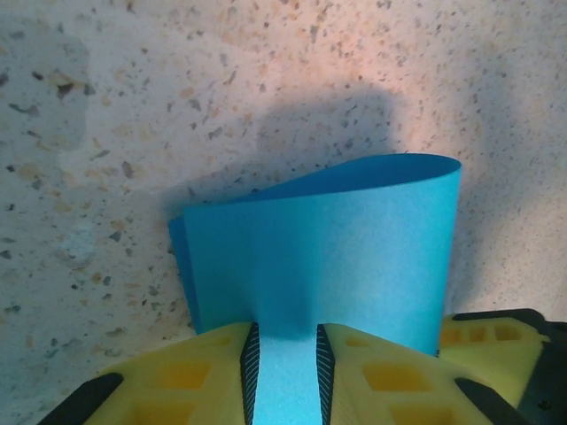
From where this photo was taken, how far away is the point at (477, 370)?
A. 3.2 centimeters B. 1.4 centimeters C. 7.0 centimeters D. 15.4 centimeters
D
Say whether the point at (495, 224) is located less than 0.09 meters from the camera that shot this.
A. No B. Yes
A
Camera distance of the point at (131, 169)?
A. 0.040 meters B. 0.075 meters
B
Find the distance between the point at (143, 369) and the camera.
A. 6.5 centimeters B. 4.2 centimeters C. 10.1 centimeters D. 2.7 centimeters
A
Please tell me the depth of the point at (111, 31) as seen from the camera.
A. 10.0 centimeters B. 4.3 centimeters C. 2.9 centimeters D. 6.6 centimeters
D
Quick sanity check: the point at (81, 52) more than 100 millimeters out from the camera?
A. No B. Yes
A
